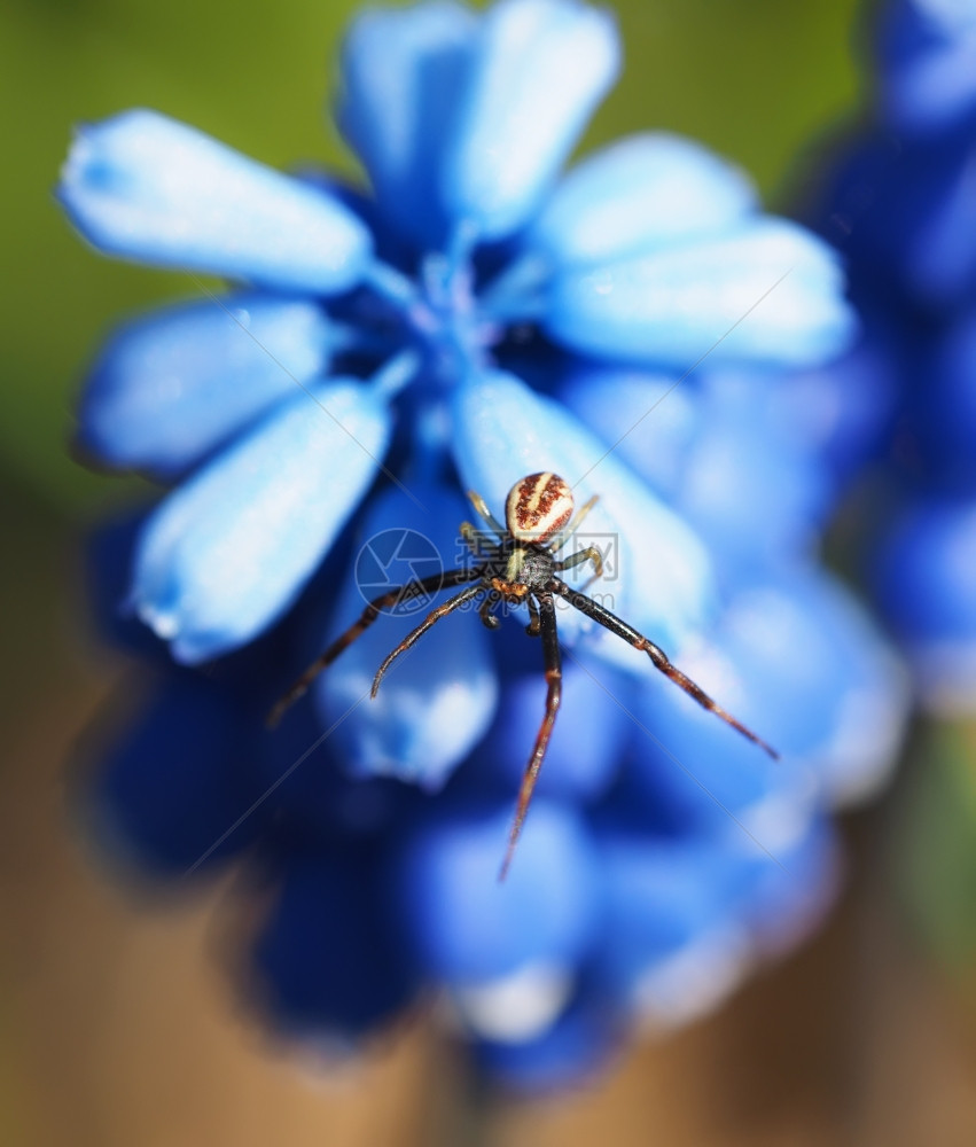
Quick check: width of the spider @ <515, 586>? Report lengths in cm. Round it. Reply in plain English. Looks like 1 centimetre.
